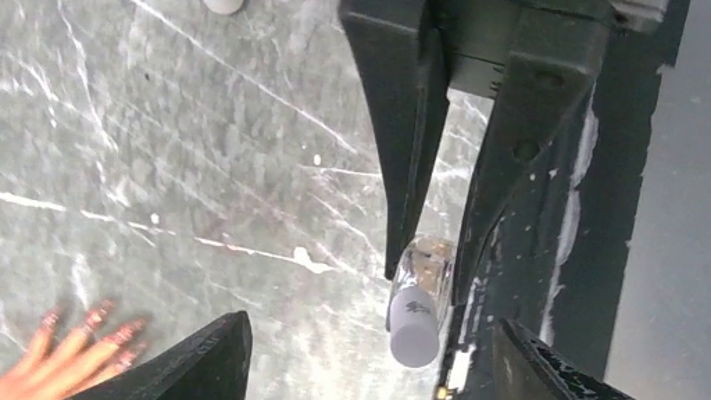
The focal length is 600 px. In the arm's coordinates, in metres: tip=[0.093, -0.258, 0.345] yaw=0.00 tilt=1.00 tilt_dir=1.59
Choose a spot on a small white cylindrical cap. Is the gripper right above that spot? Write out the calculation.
Small white cylindrical cap: pixel (413, 304)
Going straight down, the gripper lands at: (401, 328)
Error right in the image ≈ 0.010 m
Error up in the image ≈ 0.009 m
Image right, in the arm's axes = (cos(yaw), sin(yaw)) = (cos(0.00), sin(0.00)) = (1.000, 0.000)
Image up, in the arm's axes = (-sin(yaw), cos(yaw)) = (0.000, 1.000)
Move = error right * image right + error up * image up = 0.010 * (1.000, 0.000) + 0.009 * (0.000, 1.000) = (0.010, 0.009) m
Goal = tip + move = (0.093, -0.258) + (0.010, 0.009) = (0.103, -0.249) m
Distance to move = sqrt(0.010^2 + 0.009^2) = 0.013 m
Lined up (within 0.02 m)? 0.013 < 0.02, so yes
